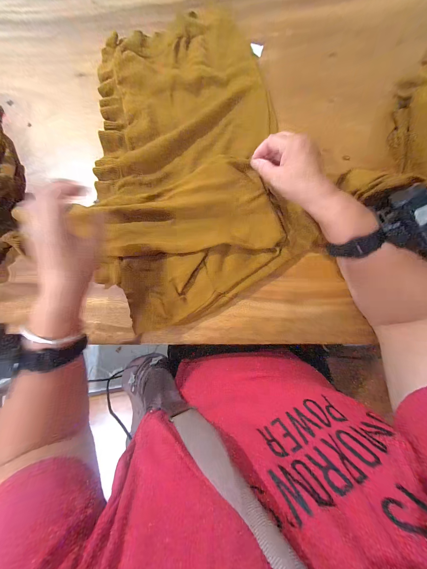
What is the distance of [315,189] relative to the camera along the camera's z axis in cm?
24.5

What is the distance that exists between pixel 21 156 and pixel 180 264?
14.84 inches

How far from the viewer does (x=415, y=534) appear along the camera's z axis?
12.6cm

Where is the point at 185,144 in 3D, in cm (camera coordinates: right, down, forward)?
(-5.0, -24.6, 34.9)

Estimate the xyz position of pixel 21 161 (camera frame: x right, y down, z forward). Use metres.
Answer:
(-0.361, -0.231, 0.374)

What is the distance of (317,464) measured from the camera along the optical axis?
0.584 feet

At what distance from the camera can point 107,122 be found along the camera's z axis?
1.173ft

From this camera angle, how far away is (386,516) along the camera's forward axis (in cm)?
13.8

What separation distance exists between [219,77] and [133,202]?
288mm

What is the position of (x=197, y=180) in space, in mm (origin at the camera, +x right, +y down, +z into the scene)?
(-26, -172, 329)

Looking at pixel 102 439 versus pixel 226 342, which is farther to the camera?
pixel 102 439

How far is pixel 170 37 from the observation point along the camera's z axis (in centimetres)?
37.5

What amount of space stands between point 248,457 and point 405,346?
8.87 inches

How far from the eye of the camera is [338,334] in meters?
0.294

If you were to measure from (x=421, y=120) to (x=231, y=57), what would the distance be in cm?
33.9

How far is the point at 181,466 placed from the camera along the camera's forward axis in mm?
197

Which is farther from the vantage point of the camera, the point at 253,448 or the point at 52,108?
the point at 52,108

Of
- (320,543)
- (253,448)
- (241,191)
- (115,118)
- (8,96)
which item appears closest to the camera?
(320,543)

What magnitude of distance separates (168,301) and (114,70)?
431 mm

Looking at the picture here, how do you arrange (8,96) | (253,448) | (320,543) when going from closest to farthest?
(320,543)
(253,448)
(8,96)

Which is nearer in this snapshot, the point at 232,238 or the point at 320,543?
the point at 320,543

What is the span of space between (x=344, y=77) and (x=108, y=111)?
461 mm

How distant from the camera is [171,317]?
1.018 ft
